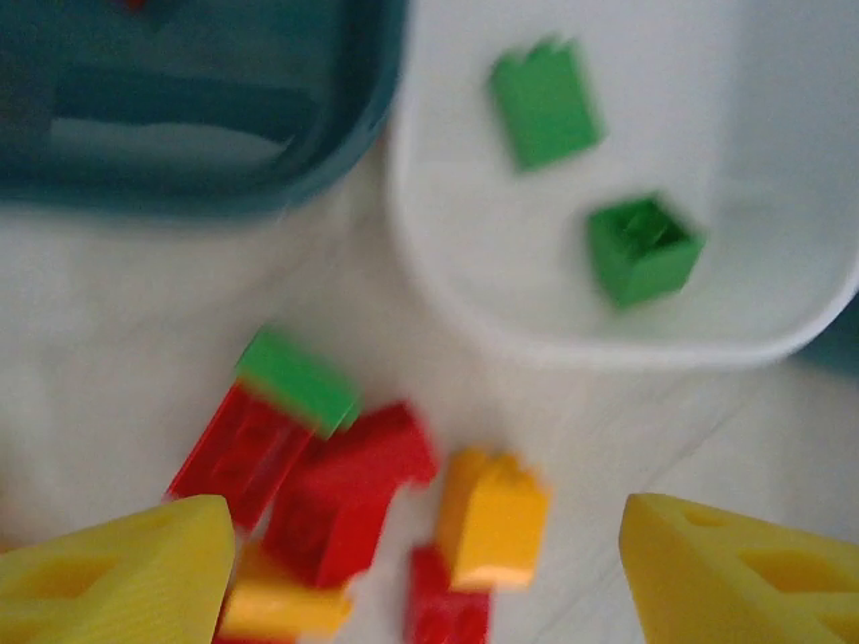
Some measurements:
Q1. Would the red plastic building brick at (246, 452) need to be nudged right or left to be horizontally centred in the image?
A1. right

Q2. Across the image, toward the red plastic building brick at (246, 452), which way does the yellow lego at (493, 513) need to go? Left or right?
A2. left

Q3. Which way — right or left — should the gripper move to back off from the side-lying green lego at (285, 374)?
A3. right

Q4. To reach the yellow lego at (493, 513) in this image, which way should the side-lying green lego at (285, 374) go vertically?
A4. down

